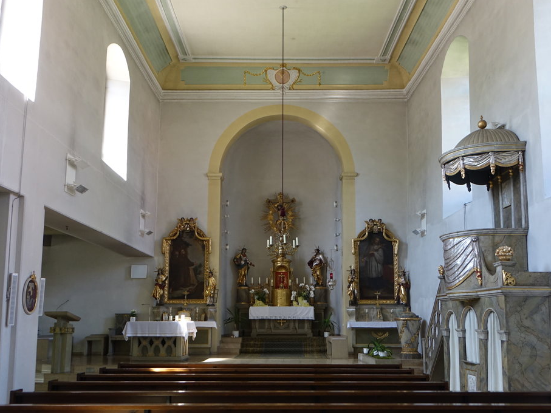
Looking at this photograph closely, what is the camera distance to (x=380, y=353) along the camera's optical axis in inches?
444

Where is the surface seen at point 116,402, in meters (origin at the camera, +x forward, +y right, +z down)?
(4.98, -1.31, 1.62)

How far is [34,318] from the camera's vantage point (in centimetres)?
796

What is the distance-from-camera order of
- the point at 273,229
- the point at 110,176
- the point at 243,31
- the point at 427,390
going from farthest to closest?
the point at 273,229
the point at 243,31
the point at 110,176
the point at 427,390

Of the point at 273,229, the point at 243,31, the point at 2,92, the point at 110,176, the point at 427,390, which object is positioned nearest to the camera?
the point at 427,390

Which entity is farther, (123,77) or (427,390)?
(123,77)

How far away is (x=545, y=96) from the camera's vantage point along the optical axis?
796 cm

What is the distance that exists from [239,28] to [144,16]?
2233 millimetres

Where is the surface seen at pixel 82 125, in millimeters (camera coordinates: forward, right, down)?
(10046, -3134, -1316)

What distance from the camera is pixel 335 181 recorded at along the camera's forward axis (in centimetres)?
1758

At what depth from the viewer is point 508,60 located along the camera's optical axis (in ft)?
29.6

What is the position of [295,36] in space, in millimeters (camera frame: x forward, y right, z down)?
(14381, 475, -3973)

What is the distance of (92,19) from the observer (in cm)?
1063

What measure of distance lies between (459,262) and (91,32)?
23.5 ft

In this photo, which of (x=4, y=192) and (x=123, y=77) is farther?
(x=123, y=77)

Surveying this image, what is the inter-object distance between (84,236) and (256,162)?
737cm

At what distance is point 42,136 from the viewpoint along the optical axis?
8.33m

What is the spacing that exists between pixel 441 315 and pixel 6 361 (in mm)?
6048

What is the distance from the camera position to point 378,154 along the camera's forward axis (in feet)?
51.1

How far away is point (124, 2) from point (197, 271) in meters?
6.35

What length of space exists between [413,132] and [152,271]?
287 inches

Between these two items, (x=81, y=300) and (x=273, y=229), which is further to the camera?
(x=273, y=229)

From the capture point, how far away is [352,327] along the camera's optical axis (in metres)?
14.1
